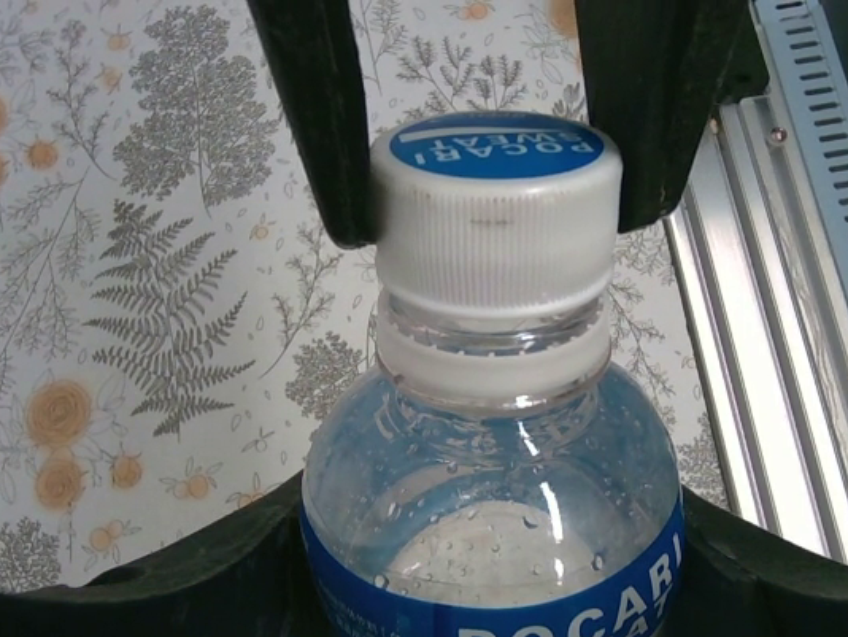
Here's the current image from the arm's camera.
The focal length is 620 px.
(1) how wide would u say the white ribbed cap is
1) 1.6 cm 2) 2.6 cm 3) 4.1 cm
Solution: 2
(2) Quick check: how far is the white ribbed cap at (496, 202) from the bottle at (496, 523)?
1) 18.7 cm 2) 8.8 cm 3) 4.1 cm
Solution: 3
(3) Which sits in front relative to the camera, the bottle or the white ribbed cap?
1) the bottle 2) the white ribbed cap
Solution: 2
